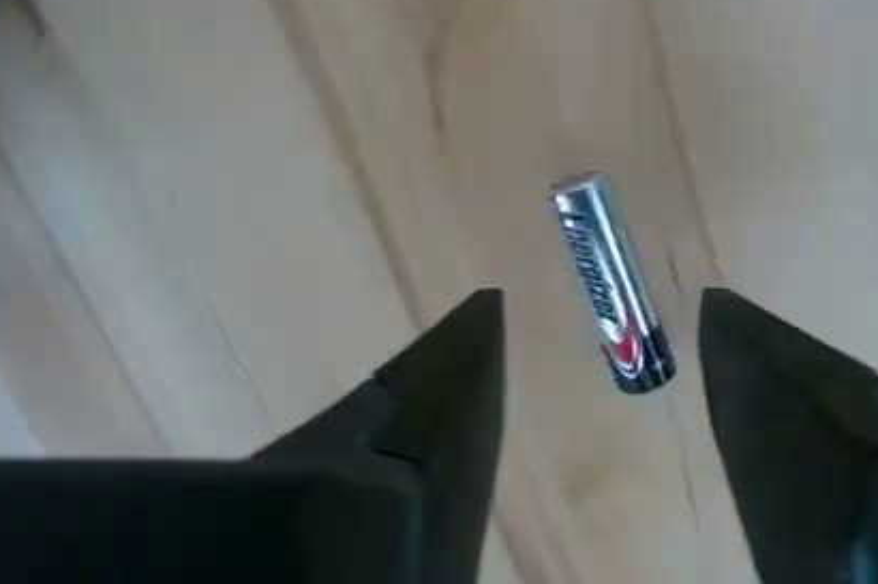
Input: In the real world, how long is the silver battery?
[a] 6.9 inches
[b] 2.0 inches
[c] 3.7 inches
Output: b
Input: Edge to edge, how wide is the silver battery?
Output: 0.5 inches.
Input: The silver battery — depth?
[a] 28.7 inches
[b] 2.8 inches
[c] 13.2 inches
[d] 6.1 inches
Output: d
